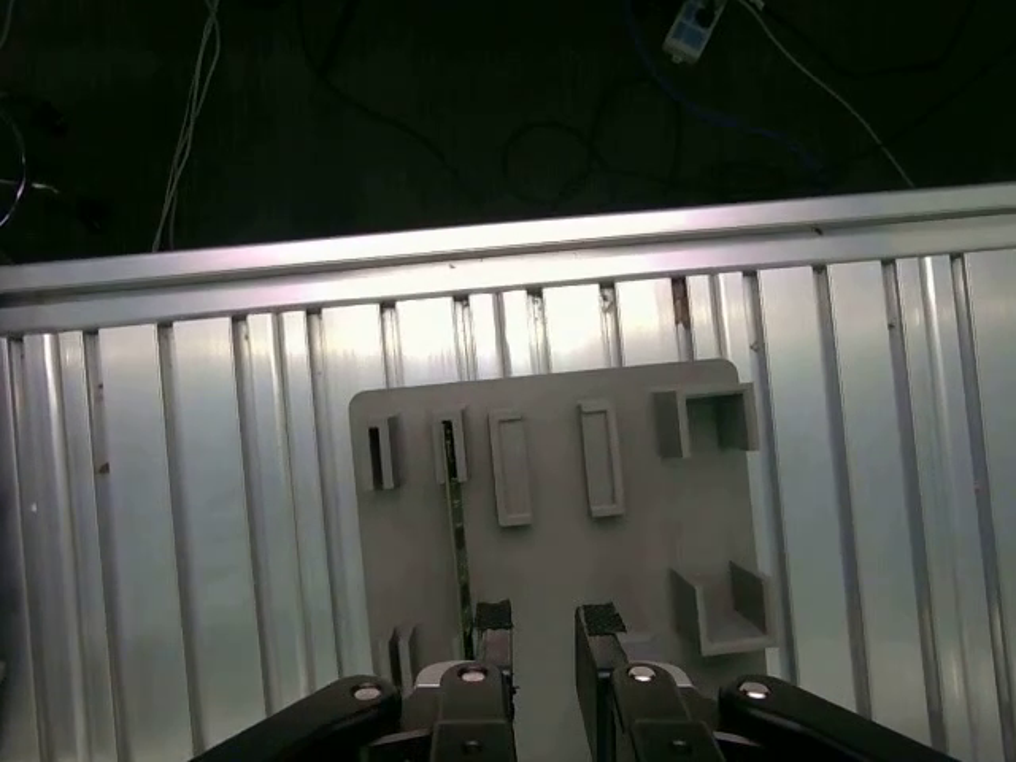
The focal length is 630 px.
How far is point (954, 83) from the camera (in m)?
1.217
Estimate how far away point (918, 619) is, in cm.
34.2
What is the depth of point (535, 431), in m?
0.329
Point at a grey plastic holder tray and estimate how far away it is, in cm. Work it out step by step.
Position in the image: (605, 477)
Edge pixels: (367, 585), (752, 548)
Size in pixels = √((752 − 367)² + (585 − 548)²) = 387 px
Physical size ≈ 20.4 cm
Depth = focal length × physical size ÷ size in pixels = 630 × 20.4 ÷ 387 = 33.2 cm
